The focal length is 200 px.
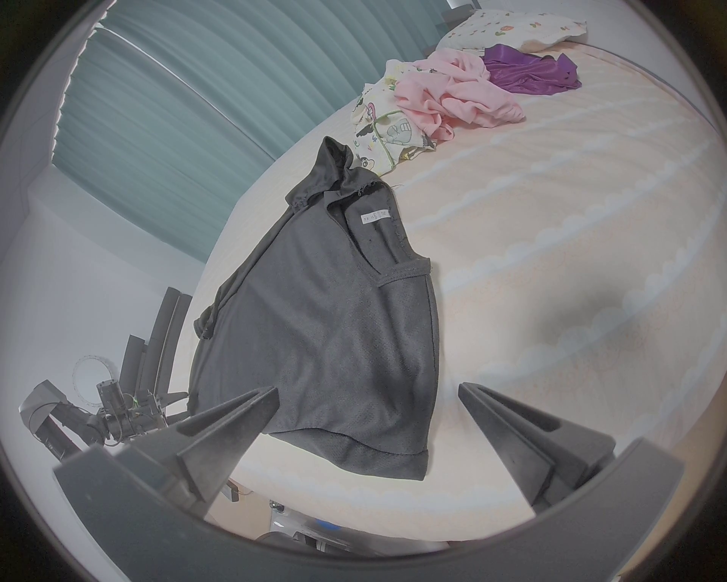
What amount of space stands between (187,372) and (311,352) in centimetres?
55.0

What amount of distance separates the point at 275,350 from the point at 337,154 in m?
0.324

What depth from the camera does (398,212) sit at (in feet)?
0.700

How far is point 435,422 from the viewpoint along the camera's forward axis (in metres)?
0.113

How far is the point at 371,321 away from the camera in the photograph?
167mm

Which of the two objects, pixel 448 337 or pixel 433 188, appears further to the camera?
pixel 433 188

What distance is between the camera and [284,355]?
0.215 m

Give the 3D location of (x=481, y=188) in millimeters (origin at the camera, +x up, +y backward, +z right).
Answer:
(104, -165, 120)

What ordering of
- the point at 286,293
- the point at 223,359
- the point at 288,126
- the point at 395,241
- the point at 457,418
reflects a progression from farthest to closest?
the point at 288,126
the point at 223,359
the point at 286,293
the point at 395,241
the point at 457,418

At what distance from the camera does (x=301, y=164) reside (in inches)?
22.27

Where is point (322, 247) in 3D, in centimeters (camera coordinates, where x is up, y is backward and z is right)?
(6.1, -26.1, -5.4)

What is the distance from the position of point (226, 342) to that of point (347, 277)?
0.288 meters

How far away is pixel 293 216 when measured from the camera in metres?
0.361

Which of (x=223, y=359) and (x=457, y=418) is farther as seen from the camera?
(x=223, y=359)

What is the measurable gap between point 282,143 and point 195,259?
1.794 m

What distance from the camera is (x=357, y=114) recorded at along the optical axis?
1.079 feet

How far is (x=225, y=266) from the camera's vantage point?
556 millimetres

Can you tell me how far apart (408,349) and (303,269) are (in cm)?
18.7

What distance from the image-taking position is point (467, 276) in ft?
0.470

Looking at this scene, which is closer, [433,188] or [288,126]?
[433,188]

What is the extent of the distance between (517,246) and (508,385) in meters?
0.103

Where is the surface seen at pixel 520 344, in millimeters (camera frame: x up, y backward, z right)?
(-34, -104, 102)

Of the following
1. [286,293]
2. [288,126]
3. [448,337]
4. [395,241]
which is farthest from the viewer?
[288,126]
